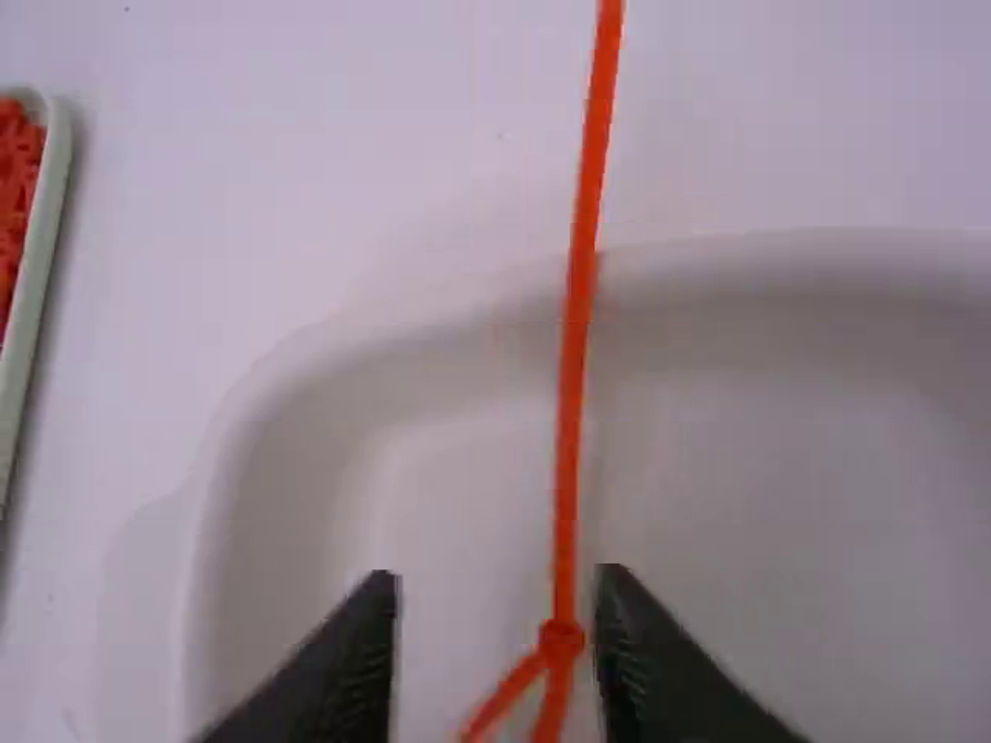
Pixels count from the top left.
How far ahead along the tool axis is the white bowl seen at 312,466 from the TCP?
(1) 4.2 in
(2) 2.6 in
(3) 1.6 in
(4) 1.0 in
(2) 2.6 in
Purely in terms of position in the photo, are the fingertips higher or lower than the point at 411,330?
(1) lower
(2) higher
(1) lower
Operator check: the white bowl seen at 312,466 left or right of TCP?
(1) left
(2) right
(1) left
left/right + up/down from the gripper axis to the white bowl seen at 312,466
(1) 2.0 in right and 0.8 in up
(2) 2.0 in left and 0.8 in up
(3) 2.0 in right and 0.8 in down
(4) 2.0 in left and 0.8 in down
(4) 2.0 in left and 0.8 in down
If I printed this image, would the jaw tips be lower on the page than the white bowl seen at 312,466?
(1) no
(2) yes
(2) yes
